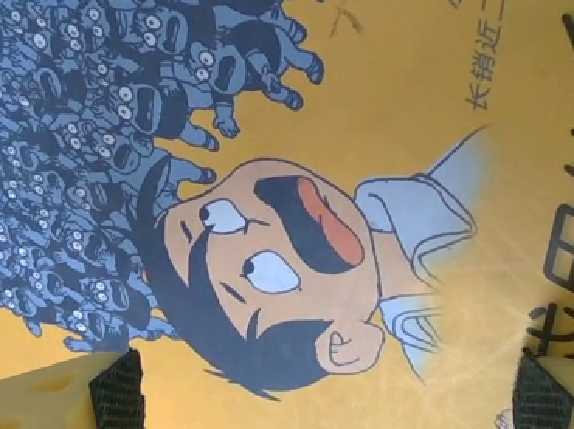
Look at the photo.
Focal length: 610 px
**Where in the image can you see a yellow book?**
[450, 27]

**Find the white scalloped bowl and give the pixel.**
I don't see a white scalloped bowl.

